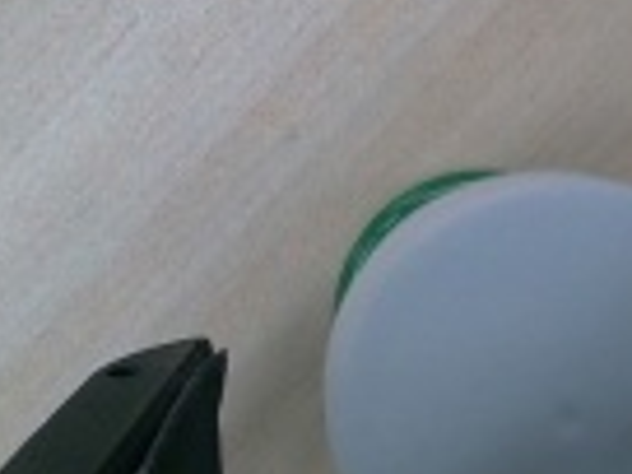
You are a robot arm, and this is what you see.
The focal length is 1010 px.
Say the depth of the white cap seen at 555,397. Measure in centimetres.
Approx. 8.2 cm.
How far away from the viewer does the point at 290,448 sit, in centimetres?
Approx. 14.2 cm.
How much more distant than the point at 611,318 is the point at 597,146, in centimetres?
Approx. 5.5 cm.
